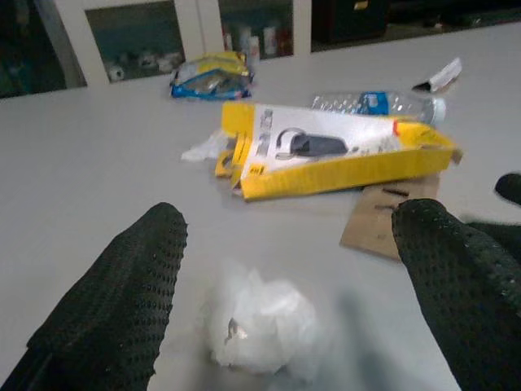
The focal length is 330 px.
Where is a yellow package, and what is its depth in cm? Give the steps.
Position in the image: (291, 151)
Edge pixels: (233, 150), (444, 169)
Apparent span = sqrt((444 - 233)**2 + (169 - 150)**2) = 212 px
Actual span ~ 19.2 cm
Depth = focal length * actual span / apparent span = 330 * 19.2 / 212 = 29.9 cm
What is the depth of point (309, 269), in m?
0.228
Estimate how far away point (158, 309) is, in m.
0.077
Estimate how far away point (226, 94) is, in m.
0.518
